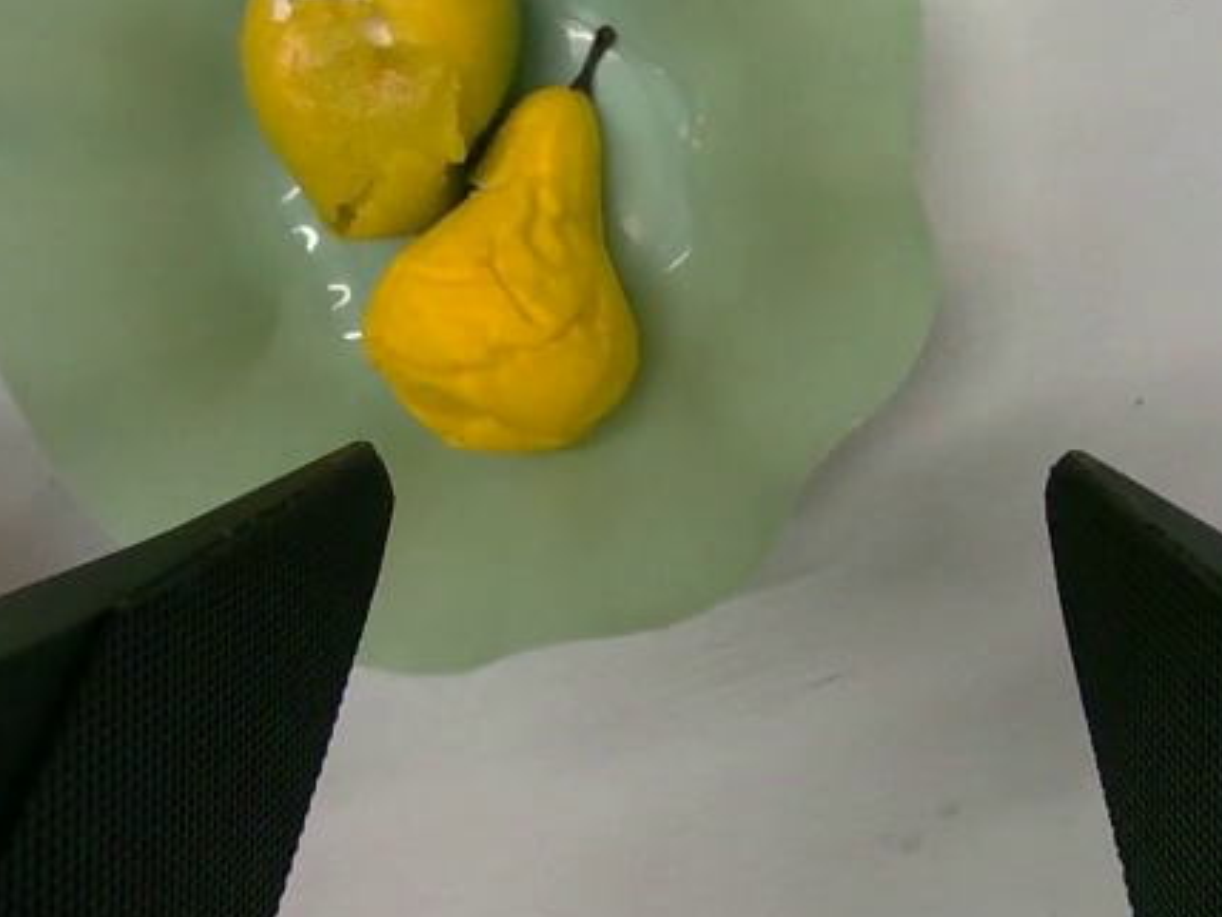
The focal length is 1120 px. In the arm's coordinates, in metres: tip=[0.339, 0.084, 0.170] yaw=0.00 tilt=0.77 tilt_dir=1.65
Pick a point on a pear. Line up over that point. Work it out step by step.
Pear: pixel (514, 297)
Going straight down, the gripper lands at: (774, 367)
Error right in the picture ≈ -0.056 m
Error up in the picture ≈ 0.017 m
Picture right, in the arm's axes = (cos(yaw), sin(yaw)) = (cos(0.00), sin(0.00)) = (1.000, 0.000)
Picture up, in the arm's axes = (-sin(yaw), cos(yaw)) = (0.000, 1.000)
Move = error right * picture right + error up * picture up = -0.056 * (1.000, 0.000) + 0.017 * (0.000, 1.000) = (-0.056, 0.017) m
New position = tip + move = (0.339, 0.084) + (-0.056, 0.017) = (0.283, 0.101) m
Distance to move = sqrt((-0.056)^2 + 0.017^2) = 0.059 m
Lined up to begin with (within 0.02 m)? 0.059 >= 0.02, so no
